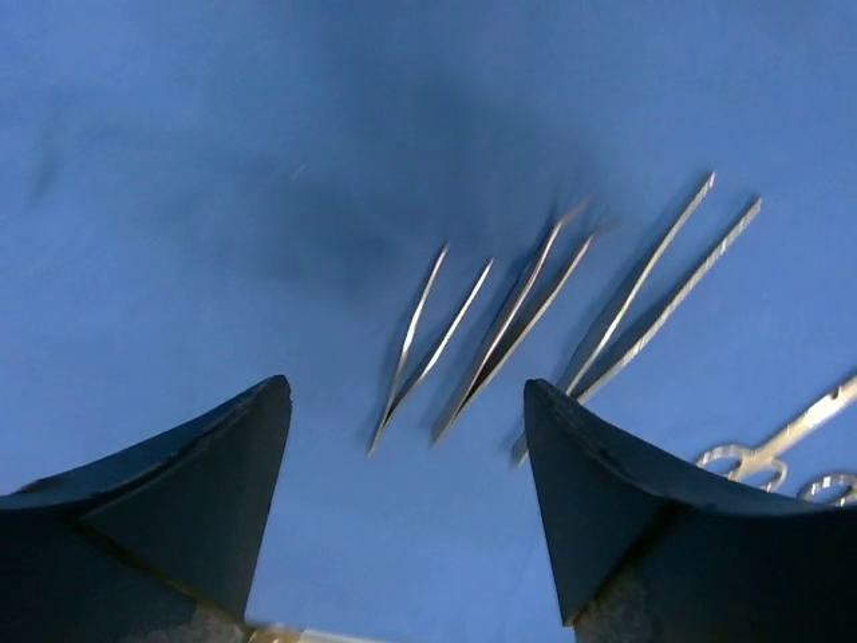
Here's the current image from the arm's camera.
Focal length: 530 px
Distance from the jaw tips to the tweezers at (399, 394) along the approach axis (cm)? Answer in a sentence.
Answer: The axial distance from the jaws to the tweezers at (399, 394) is 3.1 cm.
